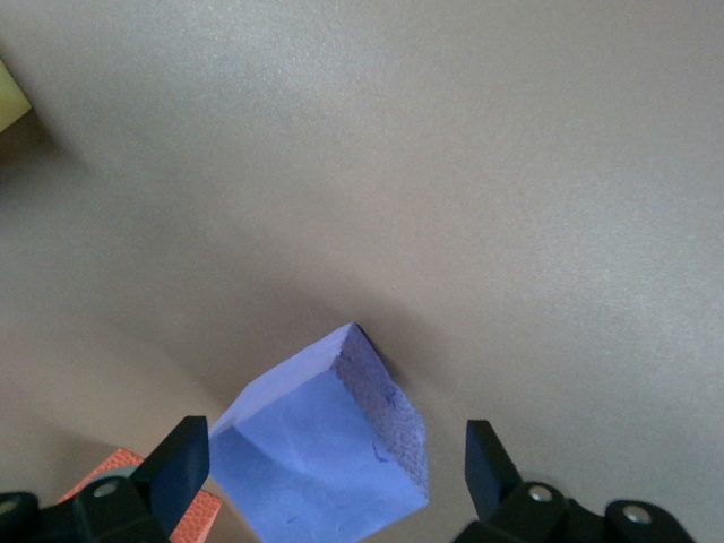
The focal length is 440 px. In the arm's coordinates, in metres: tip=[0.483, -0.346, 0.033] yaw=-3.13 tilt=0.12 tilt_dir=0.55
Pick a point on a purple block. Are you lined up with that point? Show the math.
Purple block: pixel (322, 453)
Going straight down, the gripper lands at: (338, 442)
Gap right in the image ≈ -0.002 m
Gap up in the image ≈ 0.007 m (measured parallel to the ground, though from here the point appears below the landing spot)
Image right, in the arm's axes = (cos(yaw), sin(yaw)) = (cos(-3.13), sin(-3.13)) = (-1.000, -0.012)
Image up, in the arm's axes = (-sin(yaw), cos(yaw)) = (0.012, -1.000)
Move = gap right · image right + gap up · image up = -0.002 · (-1.000, -0.012) + 0.007 · (0.012, -1.000) = (0.002, -0.007) m
Goal = tip + move = (0.483, -0.346) + (0.002, -0.007) = (0.485, -0.353) m
Length of the move = √(0.002² + (-0.007)²) = 0.007 m
Lined up (within 0.02 m)? 0.007 < 0.02, so yes
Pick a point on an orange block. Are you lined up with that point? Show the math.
Orange block: pixel (197, 519)
Going straight down, the gripper lands at: (338, 442)
Gap right in the image ≈ -0.074 m
Gap up in the image ≈ -0.057 m
Image right, in the arm's axes = (cos(yaw), sin(yaw)) = (cos(-3.13), sin(-3.13)) = (-1.000, -0.012)
Image up, in the arm's axes = (-sin(yaw), cos(yaw)) = (0.012, -1.000)
Move = gap right · image right + gap up · image up = -0.074 · (-1.000, -0.012) + (-0.057) · (0.012, -1.000) = (0.073, 0.058) m
Goal = tip + move = (0.483, -0.346) + (0.073, 0.058) = (0.556, -0.288) m
Length of the move = √(0.073² + 0.058²) = 0.093 m
Lined up (within 0.02 m)? 0.093 ≥ 0.02, so no
